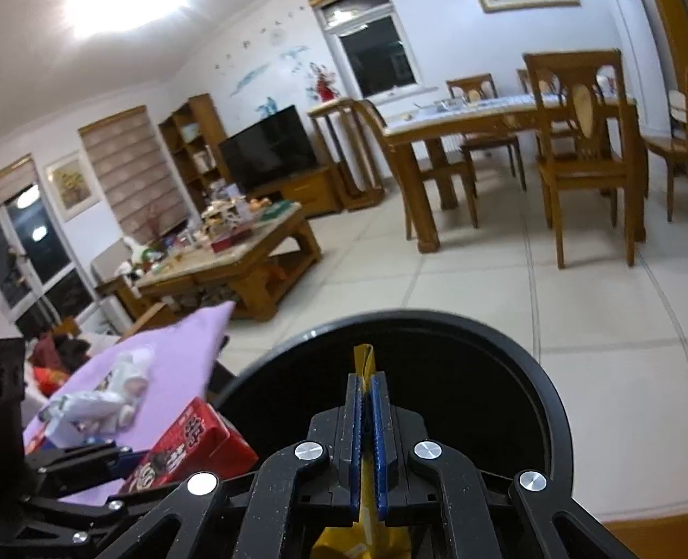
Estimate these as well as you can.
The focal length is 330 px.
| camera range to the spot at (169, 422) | 0.28 meters. |
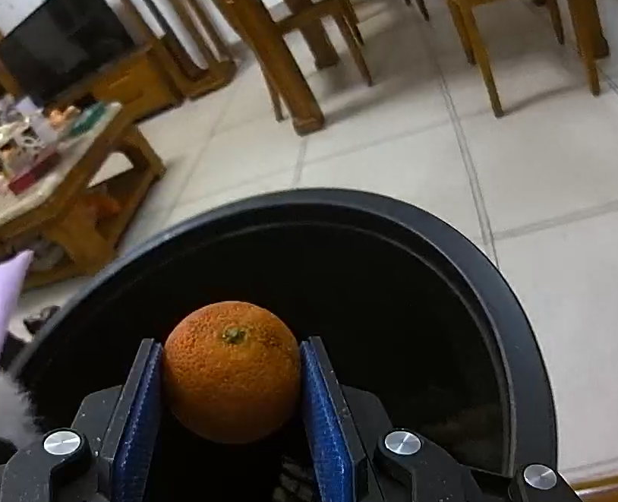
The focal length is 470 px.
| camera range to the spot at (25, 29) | 2.90 meters. |
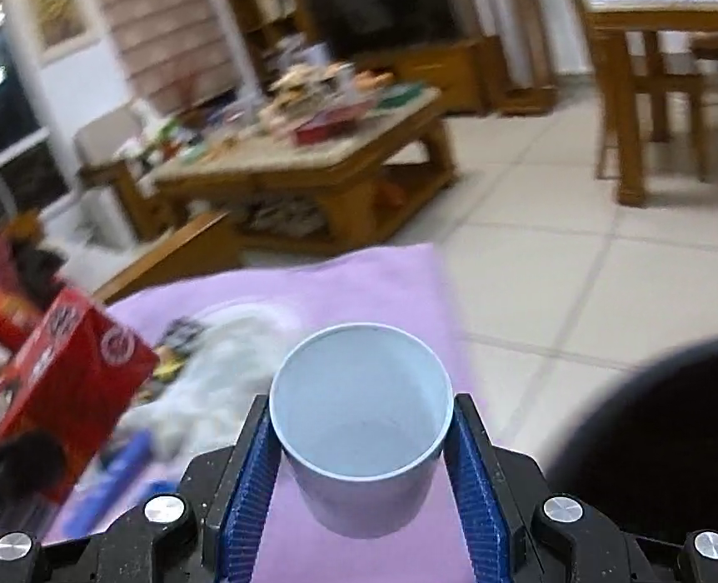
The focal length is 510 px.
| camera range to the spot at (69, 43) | 3.05 meters. |
